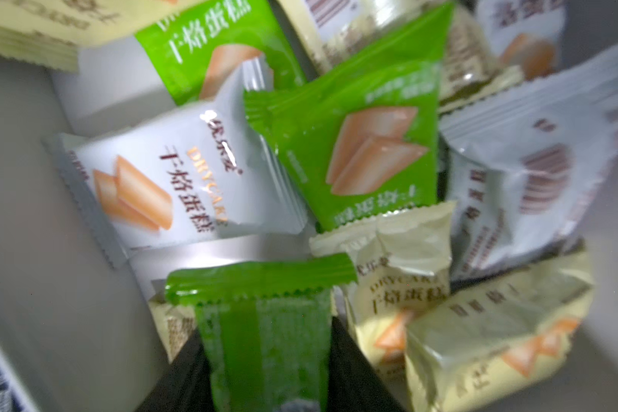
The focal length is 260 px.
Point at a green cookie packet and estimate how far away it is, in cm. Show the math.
Location: (196, 45)
Opposite edges: (163, 83), (281, 29)
Size in the image = sqrt((281 - 163)^2 + (83 - 29)^2) = 130 px
Actual size: about 4.3 cm
Depth = focal length * actual size / size in the image = 260 * 4.3 / 130 = 8.6 cm
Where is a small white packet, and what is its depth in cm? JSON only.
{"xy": [537, 142], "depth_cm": 7.4}
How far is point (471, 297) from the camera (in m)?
0.094
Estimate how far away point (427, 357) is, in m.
0.085
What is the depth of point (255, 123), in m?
0.068
